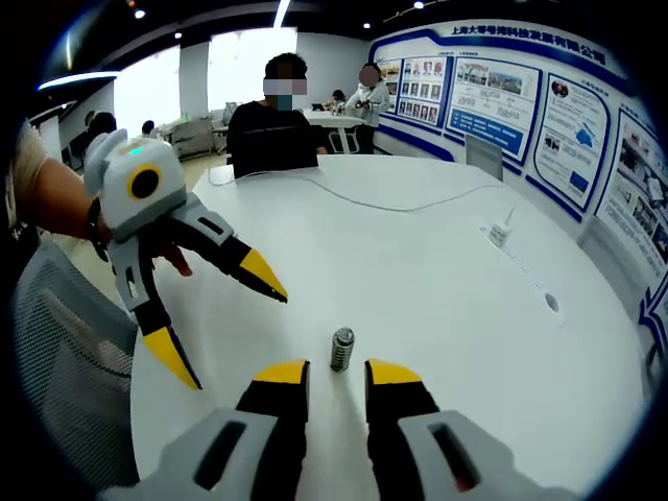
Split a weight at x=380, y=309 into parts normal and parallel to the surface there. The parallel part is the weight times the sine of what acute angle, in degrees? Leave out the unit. 0
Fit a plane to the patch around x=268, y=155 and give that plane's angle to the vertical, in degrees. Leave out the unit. 7
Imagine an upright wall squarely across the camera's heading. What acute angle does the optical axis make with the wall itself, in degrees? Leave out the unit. 51
